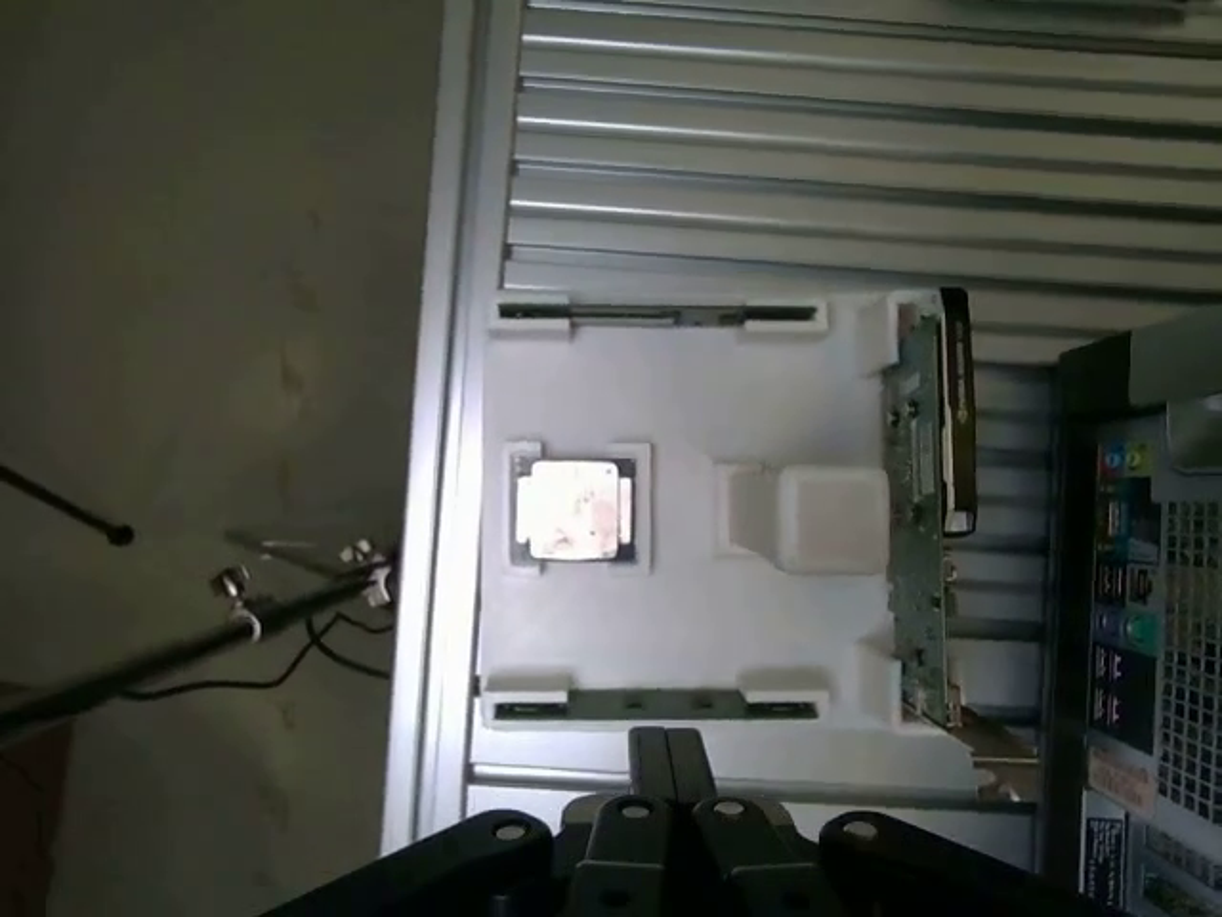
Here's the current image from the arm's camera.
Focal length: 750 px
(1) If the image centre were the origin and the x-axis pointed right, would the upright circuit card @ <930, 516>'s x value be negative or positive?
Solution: Positive.
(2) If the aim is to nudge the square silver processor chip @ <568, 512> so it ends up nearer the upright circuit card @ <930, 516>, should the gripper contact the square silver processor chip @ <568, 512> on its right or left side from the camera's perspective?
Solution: Left.
